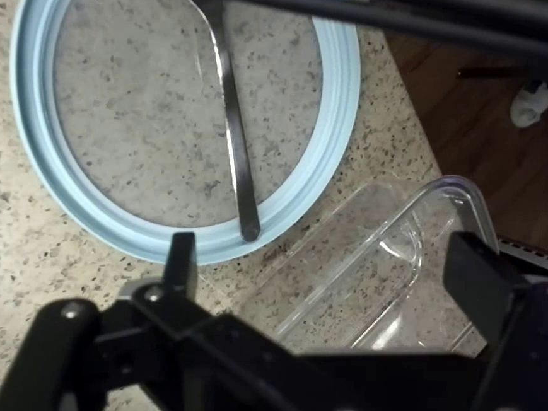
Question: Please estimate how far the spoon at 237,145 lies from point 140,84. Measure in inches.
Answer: 2.5

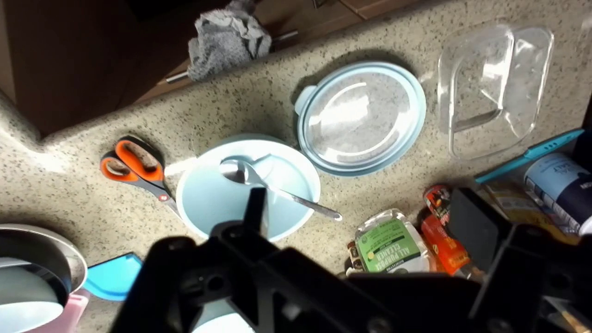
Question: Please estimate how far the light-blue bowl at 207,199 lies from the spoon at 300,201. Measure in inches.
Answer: 5.2

